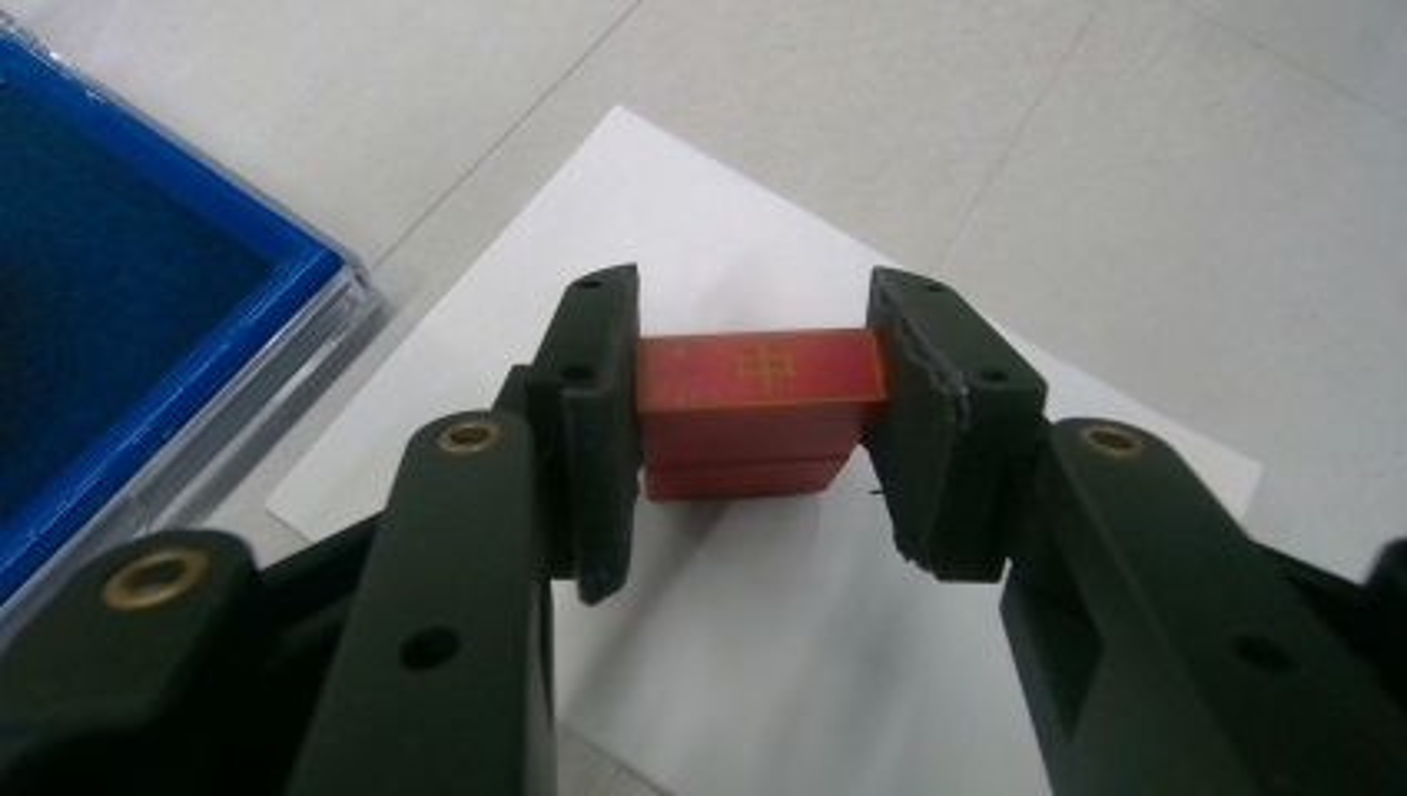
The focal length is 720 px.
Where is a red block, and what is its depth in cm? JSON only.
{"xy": [758, 402], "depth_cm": 9.1}
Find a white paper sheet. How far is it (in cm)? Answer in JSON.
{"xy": [784, 671], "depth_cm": 12.0}
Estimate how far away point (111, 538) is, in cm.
11.2
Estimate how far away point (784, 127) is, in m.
0.160
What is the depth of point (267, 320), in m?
0.119
